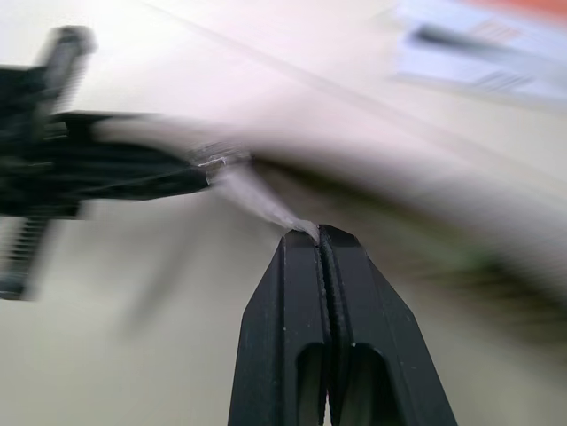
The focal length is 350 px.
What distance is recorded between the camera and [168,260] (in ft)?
0.60

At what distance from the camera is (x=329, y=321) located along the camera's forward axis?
2.50 inches

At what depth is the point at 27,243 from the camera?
0.13 meters

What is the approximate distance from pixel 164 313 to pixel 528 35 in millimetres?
320

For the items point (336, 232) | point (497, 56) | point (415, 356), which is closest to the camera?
point (415, 356)

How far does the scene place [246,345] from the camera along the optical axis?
60mm

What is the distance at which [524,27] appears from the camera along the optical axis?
26.3cm

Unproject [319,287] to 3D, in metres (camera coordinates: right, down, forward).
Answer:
(0.008, 0.014, 0.068)

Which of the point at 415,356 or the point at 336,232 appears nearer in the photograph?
the point at 415,356

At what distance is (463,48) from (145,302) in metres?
0.31

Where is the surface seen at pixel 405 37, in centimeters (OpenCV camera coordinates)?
(11.2, -15.5, 30.9)

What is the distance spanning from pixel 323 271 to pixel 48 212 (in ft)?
0.38

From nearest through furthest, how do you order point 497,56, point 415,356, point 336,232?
1. point 415,356
2. point 336,232
3. point 497,56

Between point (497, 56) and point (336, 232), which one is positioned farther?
point (497, 56)

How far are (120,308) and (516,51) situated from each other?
33.1 centimetres

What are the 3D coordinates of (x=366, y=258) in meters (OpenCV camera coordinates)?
(0.018, 0.010, 0.074)

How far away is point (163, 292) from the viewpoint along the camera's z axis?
175mm

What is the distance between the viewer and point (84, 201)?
0.14 m

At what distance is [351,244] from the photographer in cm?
7.9

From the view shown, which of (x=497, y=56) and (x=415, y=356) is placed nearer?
(x=415, y=356)

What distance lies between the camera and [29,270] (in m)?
0.13

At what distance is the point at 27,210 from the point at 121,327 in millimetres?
68

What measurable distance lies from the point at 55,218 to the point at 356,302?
12.4 centimetres
